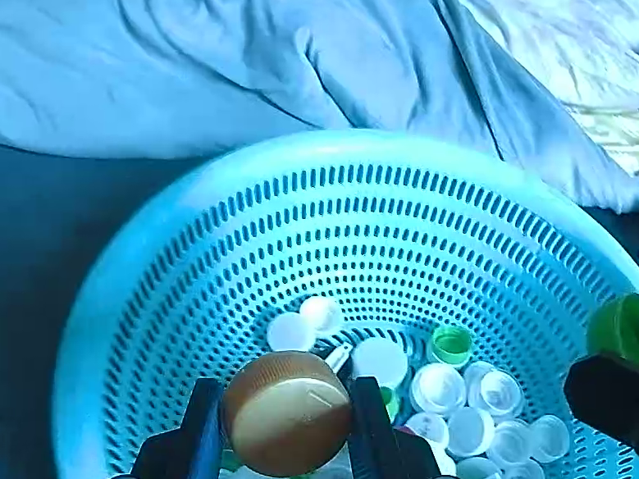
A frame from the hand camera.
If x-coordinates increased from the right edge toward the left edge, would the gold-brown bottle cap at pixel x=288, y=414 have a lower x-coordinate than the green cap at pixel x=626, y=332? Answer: no
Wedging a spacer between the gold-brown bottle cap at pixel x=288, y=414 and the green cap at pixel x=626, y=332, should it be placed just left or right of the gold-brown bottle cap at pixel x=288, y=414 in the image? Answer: right
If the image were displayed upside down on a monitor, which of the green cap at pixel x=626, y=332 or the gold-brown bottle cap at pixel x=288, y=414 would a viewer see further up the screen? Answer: the gold-brown bottle cap
